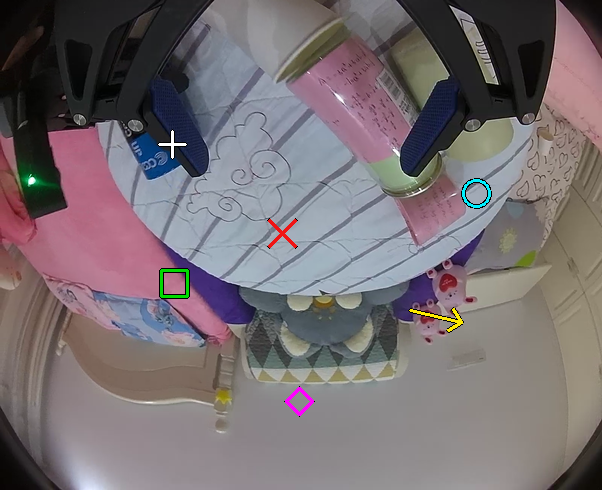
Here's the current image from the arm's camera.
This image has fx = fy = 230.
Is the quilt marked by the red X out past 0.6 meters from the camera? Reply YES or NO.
NO
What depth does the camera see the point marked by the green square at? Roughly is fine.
roughly 0.71 meters
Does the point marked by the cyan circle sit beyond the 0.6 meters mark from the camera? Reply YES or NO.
NO
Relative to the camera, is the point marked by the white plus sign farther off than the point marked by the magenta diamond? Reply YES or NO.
NO
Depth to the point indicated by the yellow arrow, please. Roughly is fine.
roughly 1.08 meters
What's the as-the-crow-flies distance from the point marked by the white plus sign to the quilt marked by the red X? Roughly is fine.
roughly 0.23 meters
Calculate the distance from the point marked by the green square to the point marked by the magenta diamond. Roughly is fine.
roughly 0.76 meters
